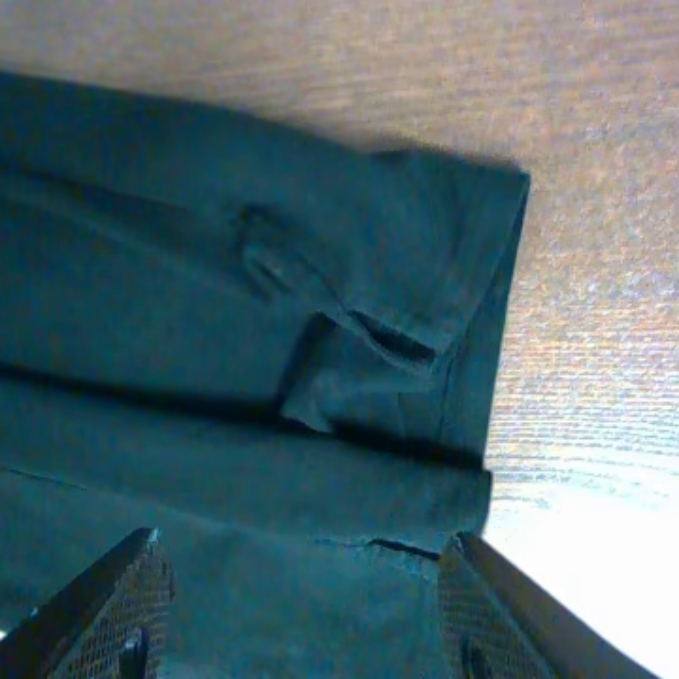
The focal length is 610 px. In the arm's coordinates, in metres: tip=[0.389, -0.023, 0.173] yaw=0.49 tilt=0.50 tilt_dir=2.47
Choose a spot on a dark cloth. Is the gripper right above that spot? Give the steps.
Dark cloth: at (100, 314)
Going straight down, the gripper lands at: (389, 426)
Error right in the picture: about -0.142 m
Error up in the picture: about 0.051 m
Picture right, in the arm's axes = (cos(yaw), sin(yaw)) = (cos(0.49), sin(0.49)) = (0.882, 0.471)
Picture up, in the arm's axes = (-sin(yaw), cos(yaw)) = (-0.471, 0.882)
Move = error right * picture right + error up * picture up = -0.142 * (0.882, 0.471) + 0.051 * (-0.471, 0.882) = (-0.149, -0.022) m
New position = tip + move = (0.389, -0.023) + (-0.149, -0.022) = (0.240, -0.045) m
Length of the move = sqrt((-0.149)^2 + (-0.022)^2) = 0.151 m
Lined up (within 0.02 m)? 0.151 >= 0.02, so no
